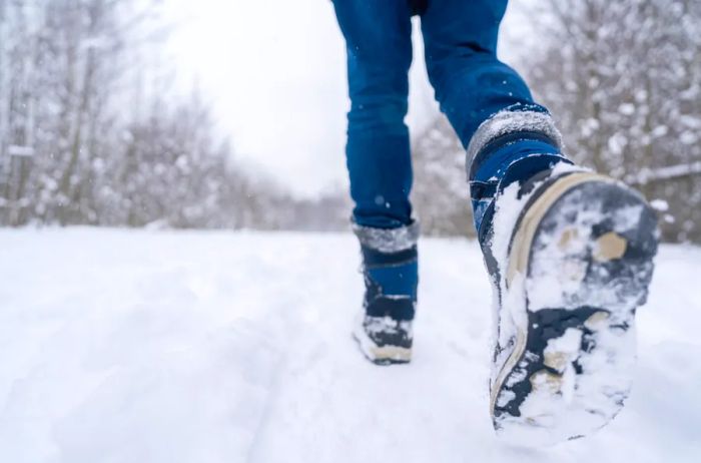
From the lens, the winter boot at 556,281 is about forty-six centimetres away.
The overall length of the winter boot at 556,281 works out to thirty-one centimetres.
